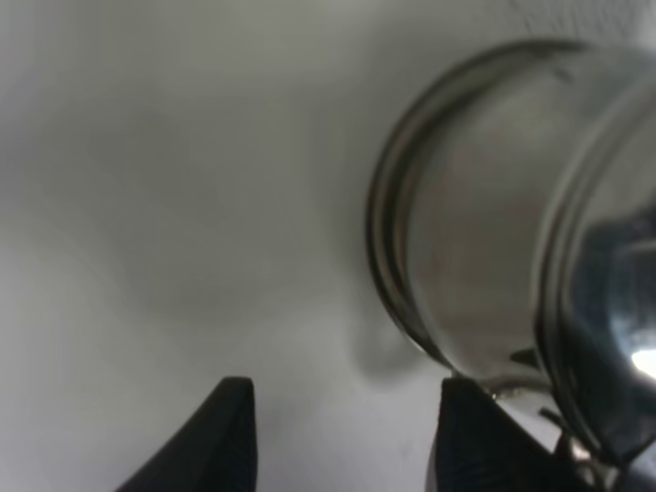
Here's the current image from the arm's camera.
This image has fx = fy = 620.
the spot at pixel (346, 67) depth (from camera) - 0.16 meters
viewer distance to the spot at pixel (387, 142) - 0.16 meters
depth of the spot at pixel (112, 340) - 0.15 meters
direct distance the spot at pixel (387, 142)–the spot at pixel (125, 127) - 0.06 meters
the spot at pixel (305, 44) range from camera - 0.15 meters
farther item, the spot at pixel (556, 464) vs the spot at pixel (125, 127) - The spot at pixel (125, 127)
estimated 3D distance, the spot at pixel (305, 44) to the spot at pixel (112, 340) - 0.09 meters
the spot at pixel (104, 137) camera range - 0.15 meters
